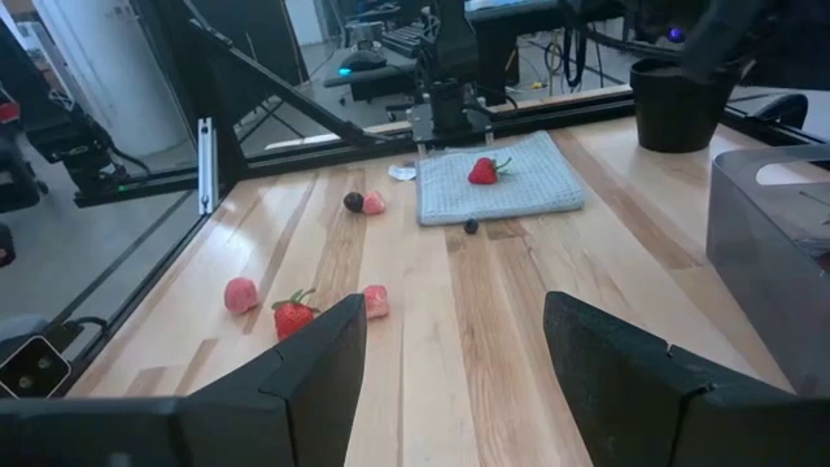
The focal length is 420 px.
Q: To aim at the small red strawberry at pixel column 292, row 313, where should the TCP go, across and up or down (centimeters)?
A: 10.9 cm to the left and 12.0 cm down to line up with the small red strawberry at pixel column 292, row 313.
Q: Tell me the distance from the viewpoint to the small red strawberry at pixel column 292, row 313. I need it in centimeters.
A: The depth is 33.6 cm.
